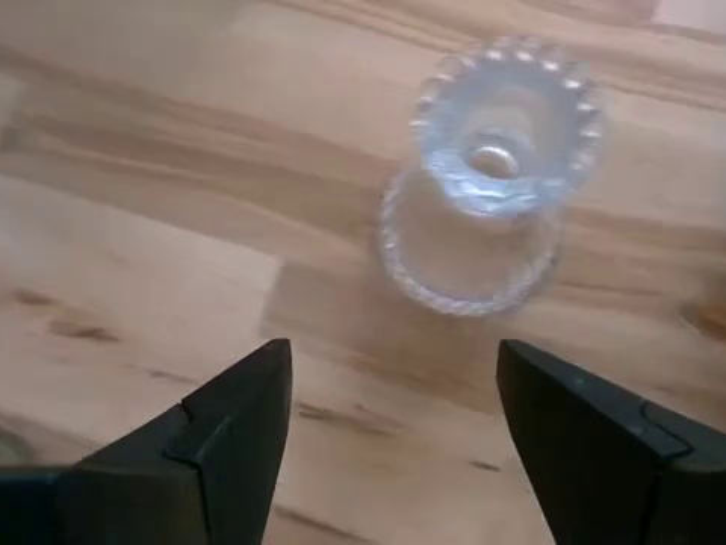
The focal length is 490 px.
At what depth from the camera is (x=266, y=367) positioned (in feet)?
0.287

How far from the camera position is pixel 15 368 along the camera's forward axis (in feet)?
0.671

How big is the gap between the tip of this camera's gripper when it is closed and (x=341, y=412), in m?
0.090

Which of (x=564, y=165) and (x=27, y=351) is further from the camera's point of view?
(x=27, y=351)

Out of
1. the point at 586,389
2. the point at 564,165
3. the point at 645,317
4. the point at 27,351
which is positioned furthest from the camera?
the point at 27,351

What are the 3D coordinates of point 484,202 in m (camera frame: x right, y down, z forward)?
(0.026, -0.015, 0.106)

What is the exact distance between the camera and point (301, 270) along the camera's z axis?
0.653 feet

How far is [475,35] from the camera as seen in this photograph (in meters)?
0.206

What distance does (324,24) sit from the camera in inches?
8.39

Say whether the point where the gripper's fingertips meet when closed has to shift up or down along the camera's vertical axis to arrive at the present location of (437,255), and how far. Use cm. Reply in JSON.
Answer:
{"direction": "up", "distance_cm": 2.6}

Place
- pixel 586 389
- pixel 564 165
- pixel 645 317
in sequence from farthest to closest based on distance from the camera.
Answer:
pixel 645 317 > pixel 564 165 > pixel 586 389

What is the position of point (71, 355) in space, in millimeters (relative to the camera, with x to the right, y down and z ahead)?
(-123, 35, 203)

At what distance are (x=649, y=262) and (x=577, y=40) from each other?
0.095 meters

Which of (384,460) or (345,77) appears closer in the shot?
(384,460)

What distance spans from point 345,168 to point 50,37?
0.156 m

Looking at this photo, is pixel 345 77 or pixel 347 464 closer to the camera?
pixel 347 464

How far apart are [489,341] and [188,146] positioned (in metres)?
0.150

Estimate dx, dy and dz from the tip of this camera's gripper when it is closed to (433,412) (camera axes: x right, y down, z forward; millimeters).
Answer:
(17, 34, 77)

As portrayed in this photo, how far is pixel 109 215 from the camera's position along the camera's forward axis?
0.690ft

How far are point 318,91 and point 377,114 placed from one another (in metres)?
0.028

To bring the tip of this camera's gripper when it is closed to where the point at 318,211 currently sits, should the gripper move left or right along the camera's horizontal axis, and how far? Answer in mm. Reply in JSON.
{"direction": "left", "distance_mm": 28}

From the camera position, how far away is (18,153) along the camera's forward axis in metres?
0.219

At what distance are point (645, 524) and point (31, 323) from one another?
230mm

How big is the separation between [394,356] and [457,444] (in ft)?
0.132

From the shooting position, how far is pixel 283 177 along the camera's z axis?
0.205m

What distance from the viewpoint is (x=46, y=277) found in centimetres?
20.9

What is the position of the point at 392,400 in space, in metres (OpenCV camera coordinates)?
(0.011, 0.049, 0.189)
